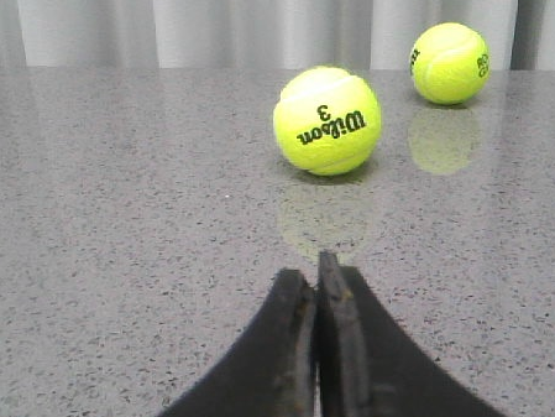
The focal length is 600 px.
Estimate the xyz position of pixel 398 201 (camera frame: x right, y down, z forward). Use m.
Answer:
(0.072, -0.004, 0.355)

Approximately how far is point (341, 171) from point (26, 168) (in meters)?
0.214

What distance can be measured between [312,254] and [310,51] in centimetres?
40.5

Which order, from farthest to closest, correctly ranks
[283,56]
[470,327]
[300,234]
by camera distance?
[283,56] > [300,234] > [470,327]

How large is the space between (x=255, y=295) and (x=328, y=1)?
0.459m

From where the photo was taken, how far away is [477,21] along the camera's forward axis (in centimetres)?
62.8

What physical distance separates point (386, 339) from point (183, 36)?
62.3cm

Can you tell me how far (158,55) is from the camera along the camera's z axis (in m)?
0.674

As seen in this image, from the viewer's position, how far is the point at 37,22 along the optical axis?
0.667 meters

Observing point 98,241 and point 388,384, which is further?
point 98,241

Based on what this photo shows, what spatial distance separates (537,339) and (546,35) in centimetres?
47.9

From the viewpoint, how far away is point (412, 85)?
1.918 ft

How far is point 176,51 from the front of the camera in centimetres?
67.0

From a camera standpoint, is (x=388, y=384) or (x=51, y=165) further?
(x=51, y=165)

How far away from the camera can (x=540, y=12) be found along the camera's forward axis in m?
0.613

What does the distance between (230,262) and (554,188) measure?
20.5 cm

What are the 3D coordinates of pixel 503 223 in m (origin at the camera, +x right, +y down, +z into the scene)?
(0.123, 0.008, 0.325)

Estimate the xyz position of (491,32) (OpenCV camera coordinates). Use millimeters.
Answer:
(227, -187, 625)

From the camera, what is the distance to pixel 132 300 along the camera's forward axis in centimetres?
27.7

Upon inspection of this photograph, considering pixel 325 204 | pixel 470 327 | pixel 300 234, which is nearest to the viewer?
pixel 470 327

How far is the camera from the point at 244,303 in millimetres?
270

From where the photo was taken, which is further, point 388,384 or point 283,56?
point 283,56

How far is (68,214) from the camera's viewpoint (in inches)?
14.03
